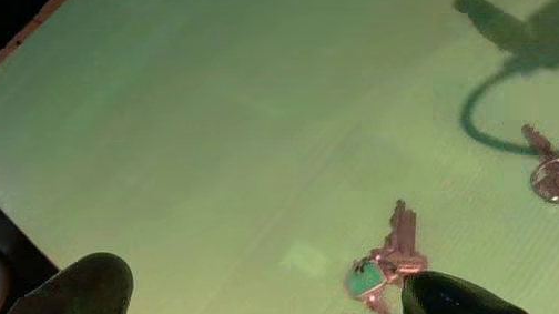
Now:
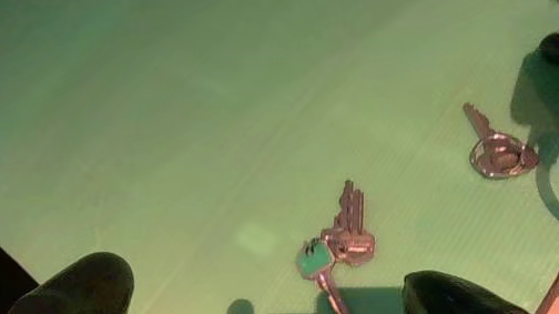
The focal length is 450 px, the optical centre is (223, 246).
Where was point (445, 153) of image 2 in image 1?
[503, 176]
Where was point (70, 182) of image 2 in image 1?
[115, 195]
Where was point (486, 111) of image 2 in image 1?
[547, 134]
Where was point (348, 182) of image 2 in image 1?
[400, 202]
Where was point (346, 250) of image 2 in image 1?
[397, 270]
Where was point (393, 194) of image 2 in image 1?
[447, 216]
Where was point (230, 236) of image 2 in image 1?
[275, 253]
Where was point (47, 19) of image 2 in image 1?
[97, 40]
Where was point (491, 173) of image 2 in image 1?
[555, 197]
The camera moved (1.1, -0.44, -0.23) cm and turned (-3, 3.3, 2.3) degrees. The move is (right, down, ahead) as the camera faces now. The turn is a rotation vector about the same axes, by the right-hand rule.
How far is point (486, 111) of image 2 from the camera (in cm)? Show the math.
Same point in image 1: (547, 134)
Lens distortion: small
Corrected for the turn = (547, 134) rotated by (3, -3.3, -2.3) degrees = (509, 101)
Disparity in x = 509 - 486 = 23 px
Pixels from centre = 509 - 223 = 286 px
Depth = (focal length × move right - pixels from centre × move ahead) / disparity = (450 × 1.1 - 286 × (-0.23)) / 23 = (495 - (-65.78)) / 23 = 560.78 / 23 = 24.4 cm
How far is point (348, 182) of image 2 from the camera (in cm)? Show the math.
Same point in image 1: (400, 202)
Lens distortion: small
Corrected for the turn = (400, 202) rotated by (3, -3.3, -2.3) degrees = (369, 173)
Disparity in x = 369 - 348 = 21 px
Pixels from centre = 369 - 223 = 146 px
Depth = (focal length × move right - pixels from centre × move ahead) / disparity = (450 × 1.1 - 146 × (-0.23)) / 21 = (495 - (-33.58)) / 21 = 528.58 / 21 = 25.2 cm
